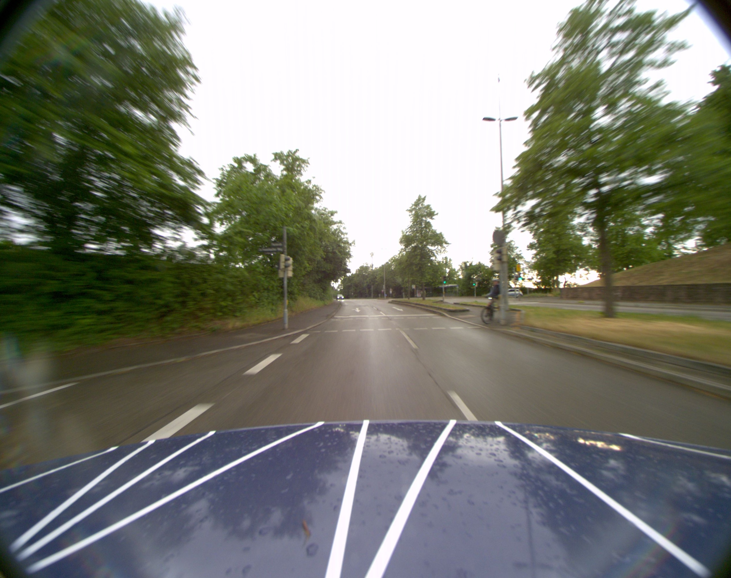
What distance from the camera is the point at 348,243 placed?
110ft

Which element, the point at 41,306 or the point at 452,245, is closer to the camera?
the point at 41,306

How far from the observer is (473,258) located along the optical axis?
58137 millimetres

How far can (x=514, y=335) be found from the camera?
8328 millimetres

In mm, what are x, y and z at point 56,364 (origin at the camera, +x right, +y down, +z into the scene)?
(-7060, 1655, 5834)

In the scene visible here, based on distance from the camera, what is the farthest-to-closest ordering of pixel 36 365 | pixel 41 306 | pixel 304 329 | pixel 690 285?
pixel 690 285 > pixel 304 329 > pixel 41 306 > pixel 36 365

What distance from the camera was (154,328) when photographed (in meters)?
7.80

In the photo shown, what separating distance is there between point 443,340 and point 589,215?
6131mm

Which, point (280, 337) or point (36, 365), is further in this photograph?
point (280, 337)

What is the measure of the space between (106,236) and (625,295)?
3023 centimetres

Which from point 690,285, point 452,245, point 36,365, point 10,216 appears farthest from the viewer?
point 452,245

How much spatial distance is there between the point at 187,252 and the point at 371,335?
23.5 feet

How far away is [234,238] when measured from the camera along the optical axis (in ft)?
32.7

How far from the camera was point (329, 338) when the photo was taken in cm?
932

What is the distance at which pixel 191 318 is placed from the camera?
29.1 feet

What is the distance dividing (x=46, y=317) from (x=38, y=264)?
5.59 ft

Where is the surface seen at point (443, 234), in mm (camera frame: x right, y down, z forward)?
(7926, -5909, 26465)

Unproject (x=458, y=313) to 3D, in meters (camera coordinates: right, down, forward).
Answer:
(5.37, 1.26, 15.04)

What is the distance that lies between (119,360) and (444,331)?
9962 mm

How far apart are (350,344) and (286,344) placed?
2198 millimetres

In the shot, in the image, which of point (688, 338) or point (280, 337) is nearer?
point (688, 338)

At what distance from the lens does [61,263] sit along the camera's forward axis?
6.39 metres

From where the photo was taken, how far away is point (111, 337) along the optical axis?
6883 mm
